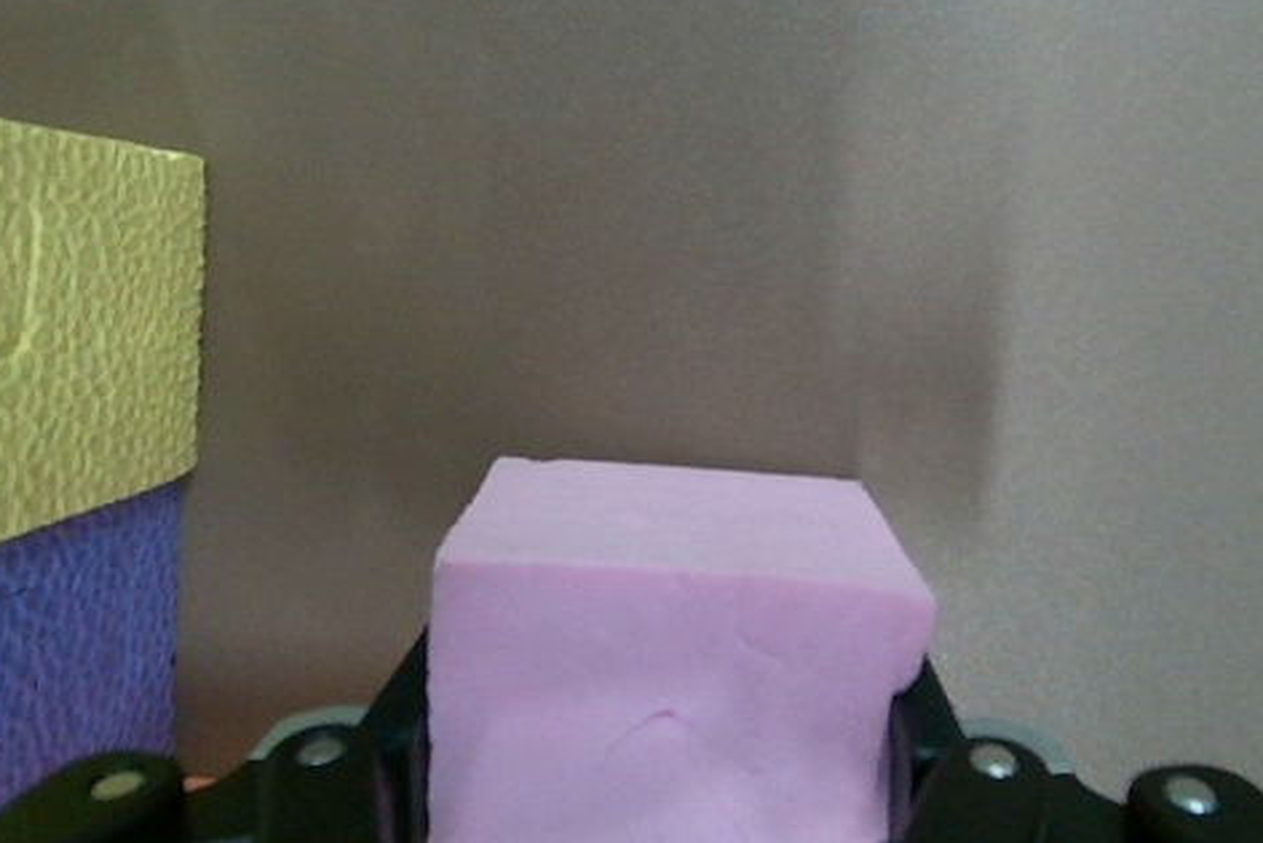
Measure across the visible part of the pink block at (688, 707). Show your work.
Physical size ≈ 5.4 cm
Opposite edges: (433, 692), (884, 720)
Size in the image = √((884 − 433)² + (720 − 692)²) = 452 px
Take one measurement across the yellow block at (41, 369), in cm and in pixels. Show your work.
Physical size ≈ 5.7 cm
Opposite edges: (41, 129), (41, 525)
Size in the image = 525 − 129 = 396 px
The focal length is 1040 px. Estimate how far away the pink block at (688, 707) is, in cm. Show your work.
Depth = focal length × physical size / size in the image = 1040 × 5.4 / 452 = 12.4 cm
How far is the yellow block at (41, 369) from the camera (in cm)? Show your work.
Depth = focal length × physical size / size in the image = 1040 × 5.7 / 396 = 15.0 cm
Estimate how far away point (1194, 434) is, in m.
0.183
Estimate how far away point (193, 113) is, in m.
0.187
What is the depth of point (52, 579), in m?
0.157
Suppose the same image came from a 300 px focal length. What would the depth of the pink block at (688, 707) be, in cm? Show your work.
Depth = focal length × physical size / size in the image = 300 × 5.4 / 452 = 3.6 cm
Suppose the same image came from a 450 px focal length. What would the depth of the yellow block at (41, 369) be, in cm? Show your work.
Depth = focal length × physical size / size in the image = 450 × 5.7 / 396 = 6.5 cm
